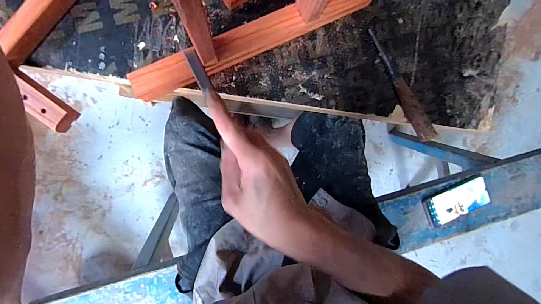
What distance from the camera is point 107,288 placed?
0.555 meters

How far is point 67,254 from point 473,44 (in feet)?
4.346

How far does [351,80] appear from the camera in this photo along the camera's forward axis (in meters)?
0.375

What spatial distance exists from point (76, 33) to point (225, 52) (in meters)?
0.185

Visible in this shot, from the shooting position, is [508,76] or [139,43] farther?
[508,76]

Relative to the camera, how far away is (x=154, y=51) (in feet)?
1.113

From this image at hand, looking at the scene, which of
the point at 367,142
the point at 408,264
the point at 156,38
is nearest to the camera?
the point at 408,264

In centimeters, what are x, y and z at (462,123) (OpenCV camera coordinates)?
(28.6, -4.3, 39.7)

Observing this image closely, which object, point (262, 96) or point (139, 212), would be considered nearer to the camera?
point (262, 96)

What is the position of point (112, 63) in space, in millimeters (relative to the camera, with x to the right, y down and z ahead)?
(-198, -111, 333)

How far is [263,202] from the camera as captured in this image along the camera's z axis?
250 mm

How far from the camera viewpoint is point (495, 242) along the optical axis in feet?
3.777

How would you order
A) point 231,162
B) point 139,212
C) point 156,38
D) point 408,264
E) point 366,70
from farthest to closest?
point 139,212 > point 366,70 > point 156,38 > point 408,264 > point 231,162

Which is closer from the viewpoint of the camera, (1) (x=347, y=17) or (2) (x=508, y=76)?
(1) (x=347, y=17)

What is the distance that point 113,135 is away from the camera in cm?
99.1

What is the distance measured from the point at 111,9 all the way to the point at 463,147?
1.321 m

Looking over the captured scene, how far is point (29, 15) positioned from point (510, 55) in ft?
5.215

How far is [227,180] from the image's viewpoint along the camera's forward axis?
26.8 centimetres

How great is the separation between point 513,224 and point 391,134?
68.4 centimetres

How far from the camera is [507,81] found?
1.160 m

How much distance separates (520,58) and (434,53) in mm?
1181

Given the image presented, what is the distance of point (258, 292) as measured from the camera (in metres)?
0.310

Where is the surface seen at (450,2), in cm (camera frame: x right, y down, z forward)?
(25.8, -21.4, 38.1)
